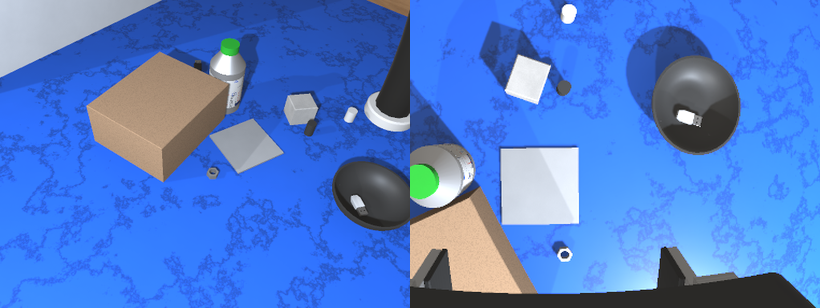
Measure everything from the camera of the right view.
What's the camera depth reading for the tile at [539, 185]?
Around 430 millimetres.
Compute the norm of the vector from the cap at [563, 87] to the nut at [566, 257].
Roughly 201 millimetres.
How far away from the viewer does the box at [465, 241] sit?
The depth is 342 millimetres.
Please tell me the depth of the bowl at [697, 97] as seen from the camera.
The camera is 467 millimetres from the bowl at [697, 97].
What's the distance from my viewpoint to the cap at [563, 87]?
The camera is 408 millimetres from the cap at [563, 87].
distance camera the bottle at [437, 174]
299 millimetres.
